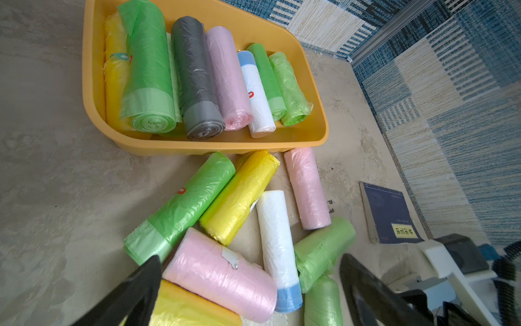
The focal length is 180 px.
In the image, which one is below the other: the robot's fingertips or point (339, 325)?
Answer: point (339, 325)
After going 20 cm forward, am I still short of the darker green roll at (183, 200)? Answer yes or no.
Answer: no
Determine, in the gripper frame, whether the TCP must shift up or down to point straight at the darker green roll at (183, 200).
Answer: down
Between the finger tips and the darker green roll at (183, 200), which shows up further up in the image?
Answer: the darker green roll at (183, 200)
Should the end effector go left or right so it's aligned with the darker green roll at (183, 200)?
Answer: left
